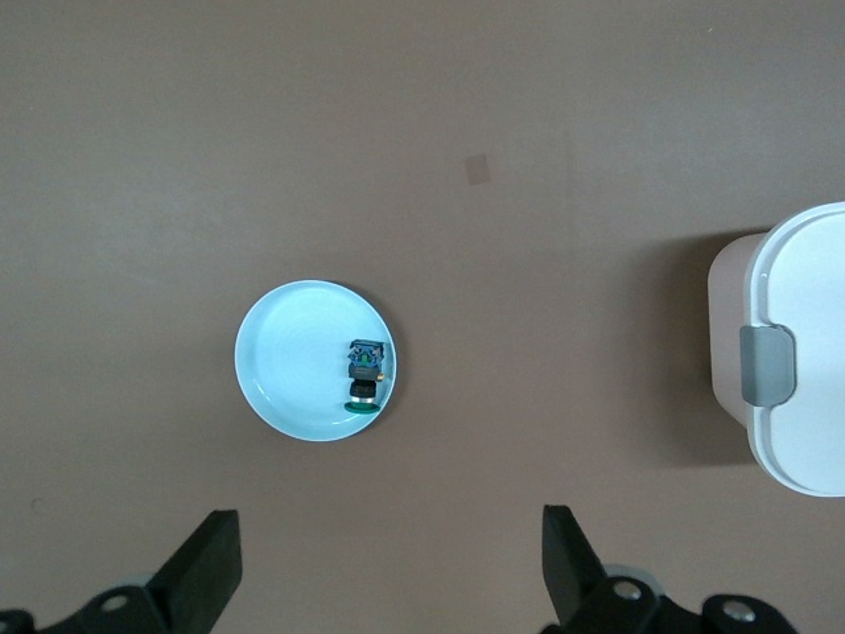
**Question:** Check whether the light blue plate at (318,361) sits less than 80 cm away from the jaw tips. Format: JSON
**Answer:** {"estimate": true}

